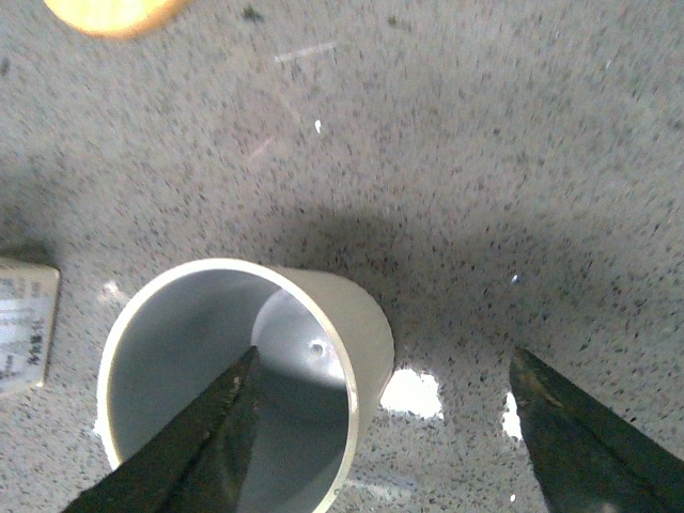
Query: Camera view: the cup at (302, 363) left or right of the gripper?
Result: To bring the tool in line with the cup at (302, 363), nudge it left.
Query: Vertically, in the gripper's view, how far is the cup at (302, 363) from the jaws' center line?
Result: The up/down move of the end effector in its own frame that lines it up with the cup at (302, 363) is 7.9 cm down.
Query: How far is it, along the gripper's heading, from the fingertips to the cup at (302, 363)?
Result: Along the gripper's pointing direction, the cup at (302, 363) lies ahead of the fingertips by 8.1 cm.
